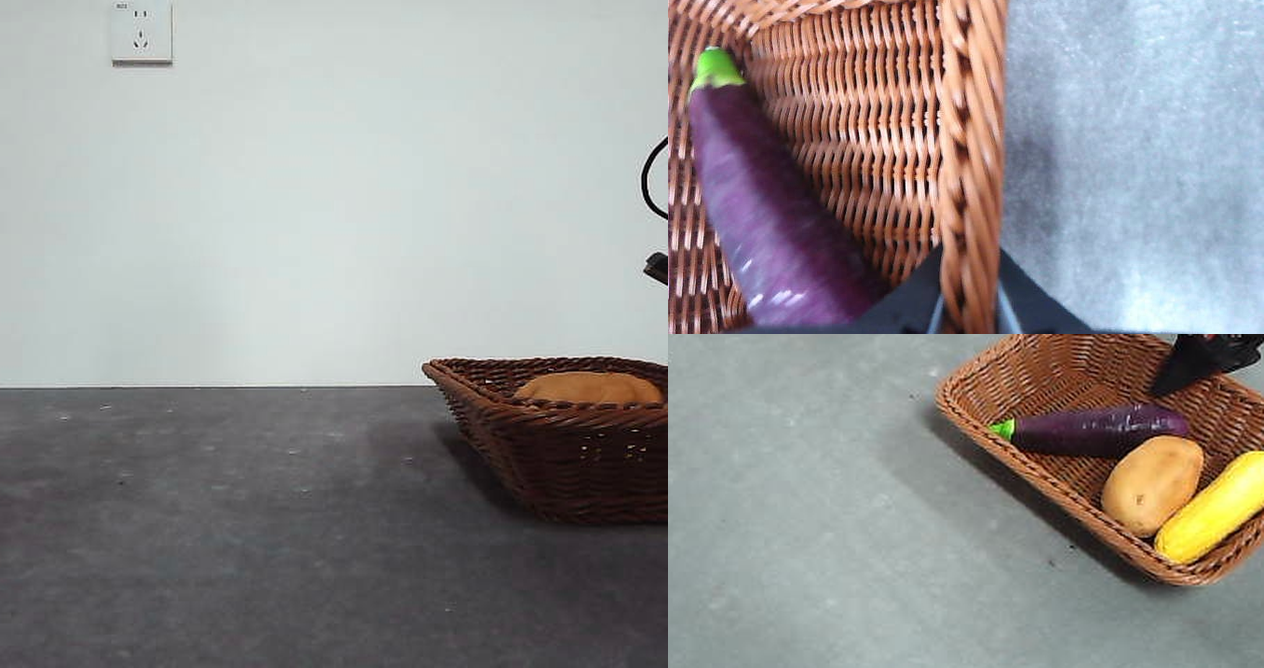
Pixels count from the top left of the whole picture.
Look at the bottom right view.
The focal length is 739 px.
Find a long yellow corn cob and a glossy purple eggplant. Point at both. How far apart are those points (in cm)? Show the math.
Long yellow corn cob: at (1220, 505), depth ≈ 55.0 cm
Glossy purple eggplant: at (1100, 427), depth ≈ 62.8 cm
Offset across the image ≈ 10.0 cm
Depth offset = 62.8 - 55.0 = 7.8 cm
Distance = √(offset across the image² + depth offset²) = √(10.0² + 7.8²) = 12.7 cm
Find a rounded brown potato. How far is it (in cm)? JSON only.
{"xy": [1152, 485], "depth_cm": 56.7}
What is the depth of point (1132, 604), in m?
0.580
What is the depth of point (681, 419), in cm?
75.7
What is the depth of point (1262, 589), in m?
0.579
